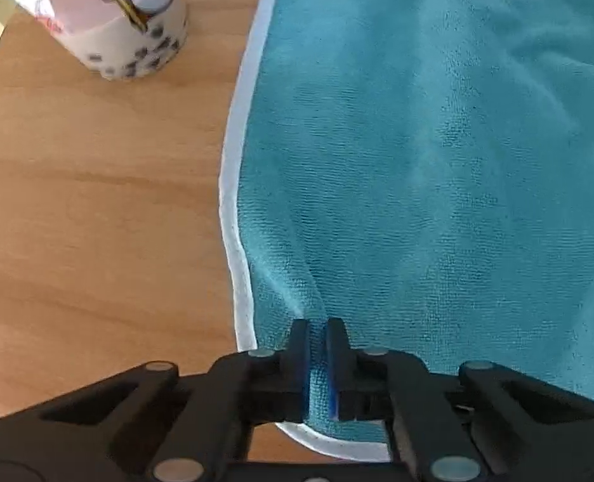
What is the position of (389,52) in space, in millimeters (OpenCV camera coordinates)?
(39, -80, 188)

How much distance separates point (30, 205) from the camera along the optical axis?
20.2 centimetres

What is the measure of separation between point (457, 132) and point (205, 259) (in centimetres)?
10.9

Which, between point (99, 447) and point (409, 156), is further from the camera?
point (409, 156)

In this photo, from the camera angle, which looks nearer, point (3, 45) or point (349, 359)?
point (349, 359)

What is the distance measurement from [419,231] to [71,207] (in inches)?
5.96

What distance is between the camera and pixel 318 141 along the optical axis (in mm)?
180

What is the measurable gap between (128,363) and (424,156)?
0.465ft

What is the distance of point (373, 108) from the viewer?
0.181 m

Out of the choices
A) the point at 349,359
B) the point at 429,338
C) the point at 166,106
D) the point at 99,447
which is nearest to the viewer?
the point at 99,447

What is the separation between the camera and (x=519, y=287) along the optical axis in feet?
0.518

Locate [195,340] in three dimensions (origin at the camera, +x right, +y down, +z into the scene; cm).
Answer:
(-3.9, 3.8, 17.5)

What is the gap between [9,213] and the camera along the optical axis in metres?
0.203

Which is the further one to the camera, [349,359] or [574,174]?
[574,174]

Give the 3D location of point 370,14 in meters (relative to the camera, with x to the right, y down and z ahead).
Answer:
(0.032, -0.101, 0.192)

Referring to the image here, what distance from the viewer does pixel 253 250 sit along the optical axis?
0.547 feet

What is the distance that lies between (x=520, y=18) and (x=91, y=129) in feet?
0.689

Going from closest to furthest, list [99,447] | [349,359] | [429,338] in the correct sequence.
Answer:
[99,447] < [349,359] < [429,338]

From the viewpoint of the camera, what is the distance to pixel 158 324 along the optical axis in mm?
179

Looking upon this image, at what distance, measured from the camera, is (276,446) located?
0.506 feet

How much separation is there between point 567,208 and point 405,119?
7.4 cm

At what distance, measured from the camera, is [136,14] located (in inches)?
6.68

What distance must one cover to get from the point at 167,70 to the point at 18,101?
0.095 meters
